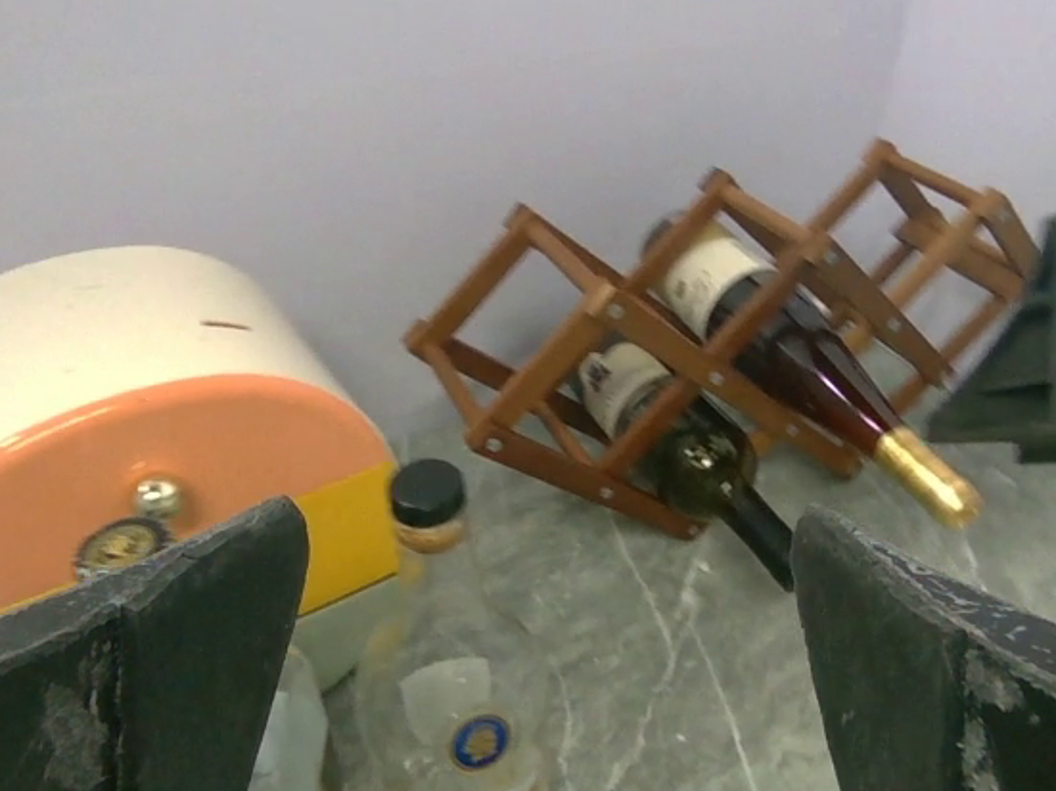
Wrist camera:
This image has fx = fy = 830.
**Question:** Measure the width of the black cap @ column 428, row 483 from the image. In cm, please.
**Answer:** The black cap @ column 428, row 483: about 2.7 cm.

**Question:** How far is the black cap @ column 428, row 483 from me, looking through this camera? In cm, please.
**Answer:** Roughly 30.4 cm from the viewpoint.

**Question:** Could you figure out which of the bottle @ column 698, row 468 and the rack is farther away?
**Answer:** Looks like the bottle.

